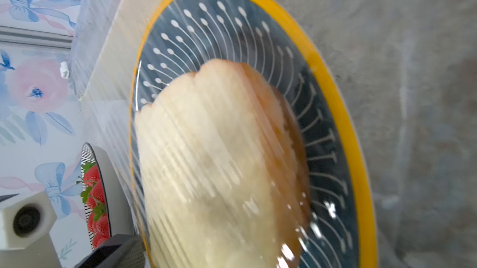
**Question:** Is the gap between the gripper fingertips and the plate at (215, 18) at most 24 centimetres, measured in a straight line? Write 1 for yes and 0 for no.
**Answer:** 1

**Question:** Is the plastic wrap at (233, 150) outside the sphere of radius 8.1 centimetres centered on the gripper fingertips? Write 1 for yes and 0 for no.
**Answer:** 0

